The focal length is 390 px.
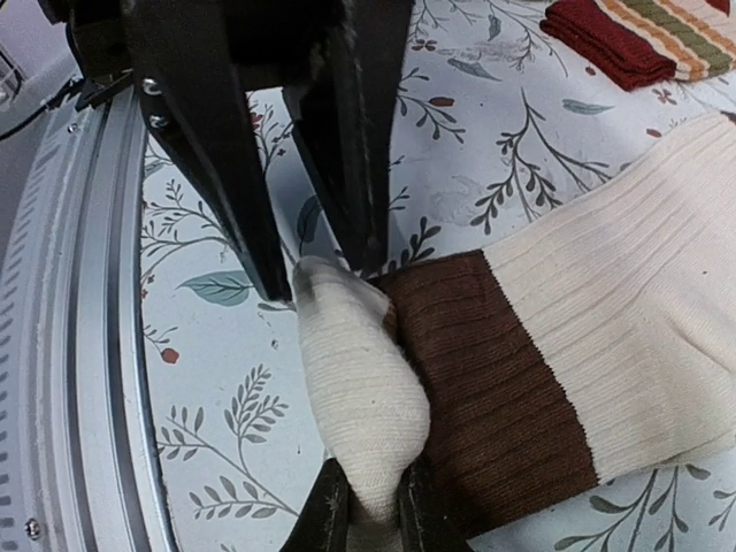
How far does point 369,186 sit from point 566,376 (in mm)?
74

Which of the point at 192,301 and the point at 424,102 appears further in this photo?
the point at 424,102

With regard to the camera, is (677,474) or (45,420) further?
(45,420)

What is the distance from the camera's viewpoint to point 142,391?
0.126 metres

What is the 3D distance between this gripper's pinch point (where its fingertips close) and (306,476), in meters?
0.024

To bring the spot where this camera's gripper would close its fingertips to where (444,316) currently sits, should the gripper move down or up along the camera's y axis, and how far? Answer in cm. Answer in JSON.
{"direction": "up", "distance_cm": 4.0}

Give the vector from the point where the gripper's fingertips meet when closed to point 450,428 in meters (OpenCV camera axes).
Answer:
(0.020, -0.012, 0.002)

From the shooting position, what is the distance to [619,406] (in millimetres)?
89

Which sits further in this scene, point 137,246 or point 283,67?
point 137,246

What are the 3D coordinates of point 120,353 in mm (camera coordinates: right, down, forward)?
(-102, 33, 135)

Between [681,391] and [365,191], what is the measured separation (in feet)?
0.348

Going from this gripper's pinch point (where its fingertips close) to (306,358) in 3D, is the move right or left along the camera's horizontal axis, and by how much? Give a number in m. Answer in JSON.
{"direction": "left", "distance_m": 0.018}

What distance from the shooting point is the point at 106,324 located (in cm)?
14.4

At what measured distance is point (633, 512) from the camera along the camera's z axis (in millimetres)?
80

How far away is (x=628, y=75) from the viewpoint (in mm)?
147

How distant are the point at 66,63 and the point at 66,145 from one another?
0.905ft

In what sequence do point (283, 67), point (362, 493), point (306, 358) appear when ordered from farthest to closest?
point (283, 67) → point (306, 358) → point (362, 493)

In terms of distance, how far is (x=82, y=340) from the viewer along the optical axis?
14.2 centimetres

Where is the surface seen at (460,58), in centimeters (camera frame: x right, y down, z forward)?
(4.7, -11.2, 18.0)

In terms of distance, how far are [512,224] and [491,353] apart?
0.163 ft

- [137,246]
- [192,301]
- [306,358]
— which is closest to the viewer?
[306,358]

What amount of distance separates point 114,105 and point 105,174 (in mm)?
91

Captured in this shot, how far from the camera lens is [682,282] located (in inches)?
3.91

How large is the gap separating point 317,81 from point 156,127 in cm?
5.1

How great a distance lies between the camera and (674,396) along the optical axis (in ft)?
0.278

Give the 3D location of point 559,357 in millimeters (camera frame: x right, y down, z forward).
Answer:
(53, 24, 100)

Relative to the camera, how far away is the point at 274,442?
110mm
